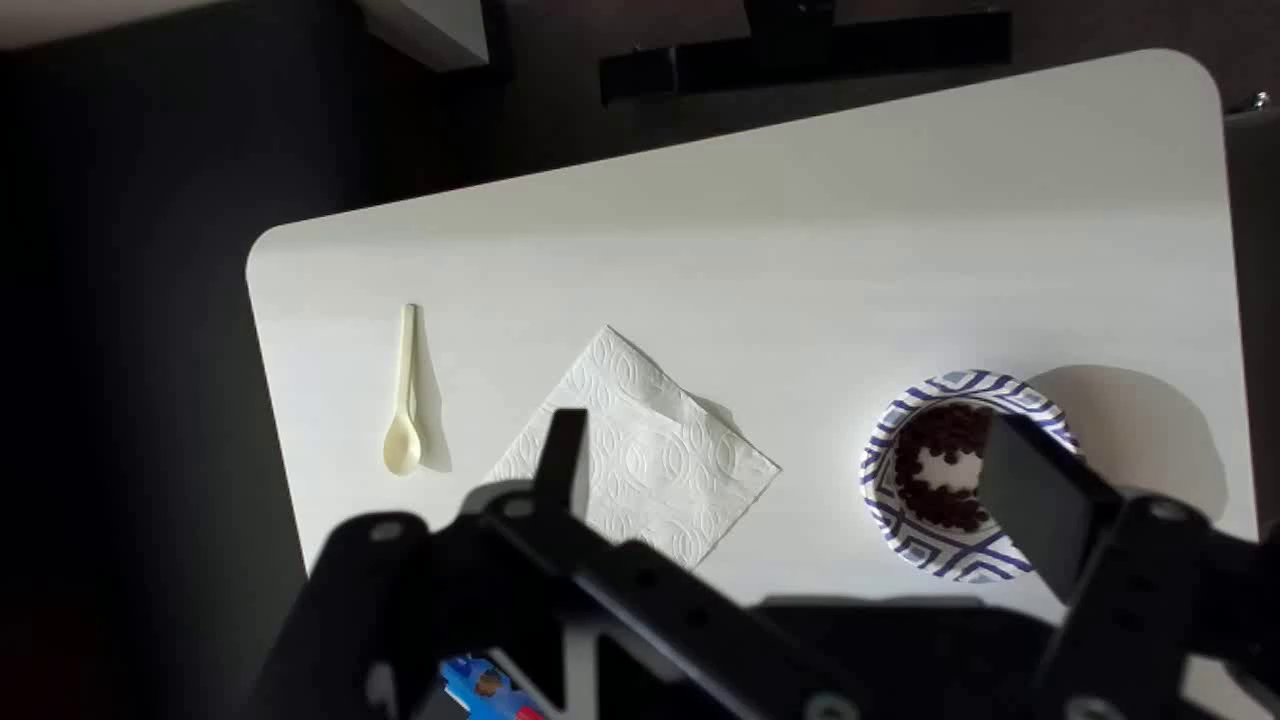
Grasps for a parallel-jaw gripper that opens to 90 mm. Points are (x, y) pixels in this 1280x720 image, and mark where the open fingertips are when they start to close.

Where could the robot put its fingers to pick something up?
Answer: [[847, 442], [917, 457]]

